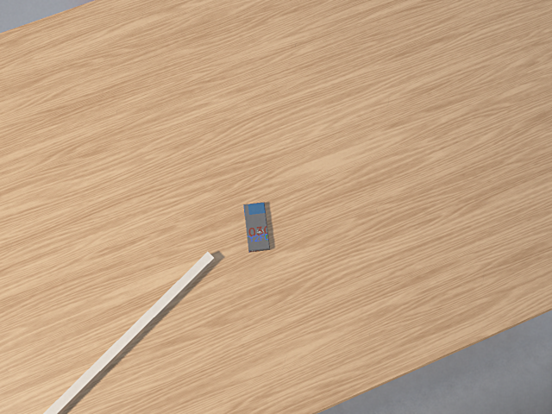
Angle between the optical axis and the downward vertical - 18 degrees
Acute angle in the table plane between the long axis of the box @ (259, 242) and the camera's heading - 4 degrees
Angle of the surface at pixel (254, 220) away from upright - 90 degrees
